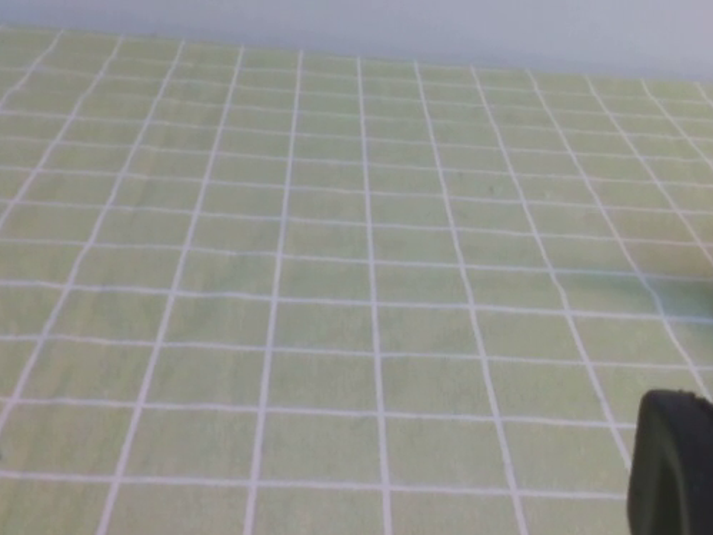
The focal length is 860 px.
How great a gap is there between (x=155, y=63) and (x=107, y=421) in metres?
0.41

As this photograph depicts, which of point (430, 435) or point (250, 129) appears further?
point (250, 129)

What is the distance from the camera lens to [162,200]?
0.50 meters

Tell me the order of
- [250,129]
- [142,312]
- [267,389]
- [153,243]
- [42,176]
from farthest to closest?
[250,129], [42,176], [153,243], [142,312], [267,389]

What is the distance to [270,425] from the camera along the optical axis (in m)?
0.34

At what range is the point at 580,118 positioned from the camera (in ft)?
2.17

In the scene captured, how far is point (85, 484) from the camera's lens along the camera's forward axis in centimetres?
31.3

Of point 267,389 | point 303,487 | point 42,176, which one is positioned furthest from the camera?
point 42,176

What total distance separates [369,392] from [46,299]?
0.16 meters

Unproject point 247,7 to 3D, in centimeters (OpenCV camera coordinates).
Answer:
(-8.8, -21.1, 70.8)

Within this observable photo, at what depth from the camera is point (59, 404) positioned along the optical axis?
1.139 ft

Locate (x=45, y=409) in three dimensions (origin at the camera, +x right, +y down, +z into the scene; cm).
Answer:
(-12.2, 5.6, 34.4)

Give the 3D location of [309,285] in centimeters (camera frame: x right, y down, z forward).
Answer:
(-2.4, 0.9, 43.3)

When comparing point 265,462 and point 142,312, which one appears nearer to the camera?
point 265,462

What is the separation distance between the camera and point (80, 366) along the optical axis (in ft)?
1.20

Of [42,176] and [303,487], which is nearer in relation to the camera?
[303,487]

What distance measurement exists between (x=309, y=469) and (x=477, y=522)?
6.5 cm

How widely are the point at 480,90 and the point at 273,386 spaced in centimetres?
40.7

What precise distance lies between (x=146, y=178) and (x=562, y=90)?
365 mm

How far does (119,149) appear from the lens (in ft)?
1.80

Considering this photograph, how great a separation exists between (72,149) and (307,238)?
0.575 feet

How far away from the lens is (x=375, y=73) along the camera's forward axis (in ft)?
2.33

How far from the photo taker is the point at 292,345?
1.278 feet
